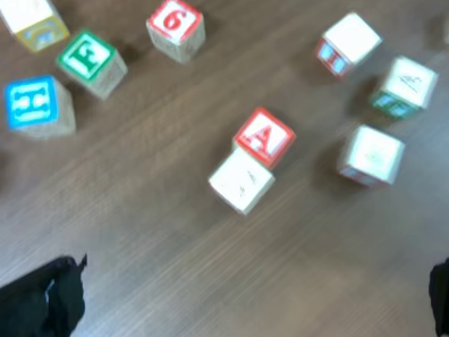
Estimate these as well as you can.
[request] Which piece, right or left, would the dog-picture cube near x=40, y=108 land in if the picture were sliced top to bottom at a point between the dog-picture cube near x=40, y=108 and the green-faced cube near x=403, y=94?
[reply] left
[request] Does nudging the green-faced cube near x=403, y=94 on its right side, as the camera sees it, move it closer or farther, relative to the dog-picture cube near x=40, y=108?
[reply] closer
